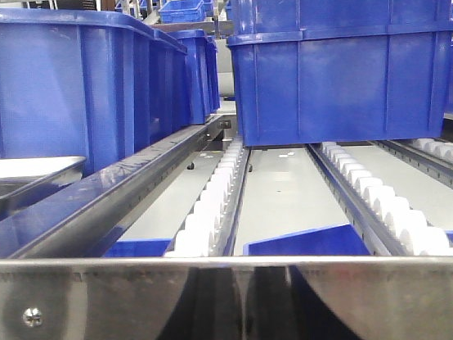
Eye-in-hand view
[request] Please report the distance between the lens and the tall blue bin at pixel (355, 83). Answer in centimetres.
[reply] The tall blue bin at pixel (355, 83) sits about 63.5 cm away.
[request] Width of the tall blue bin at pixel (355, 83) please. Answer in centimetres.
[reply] Roughly 17.6 cm.
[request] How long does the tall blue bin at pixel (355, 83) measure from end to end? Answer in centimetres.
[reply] My estimate is 33.4 cm.
